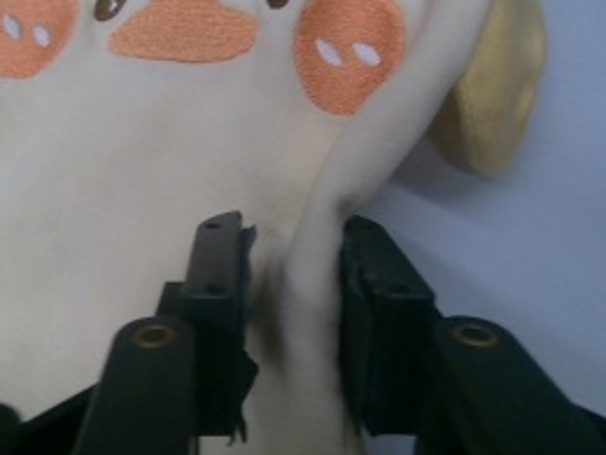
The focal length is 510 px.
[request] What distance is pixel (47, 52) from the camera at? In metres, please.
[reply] 0.12 metres
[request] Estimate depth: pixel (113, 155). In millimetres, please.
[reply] 106 millimetres
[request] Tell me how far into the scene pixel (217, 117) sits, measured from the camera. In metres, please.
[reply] 0.11 metres
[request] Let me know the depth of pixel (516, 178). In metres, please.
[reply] 0.12 metres
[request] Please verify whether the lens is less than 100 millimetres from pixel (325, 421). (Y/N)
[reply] Y
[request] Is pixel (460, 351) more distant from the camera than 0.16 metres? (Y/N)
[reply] N
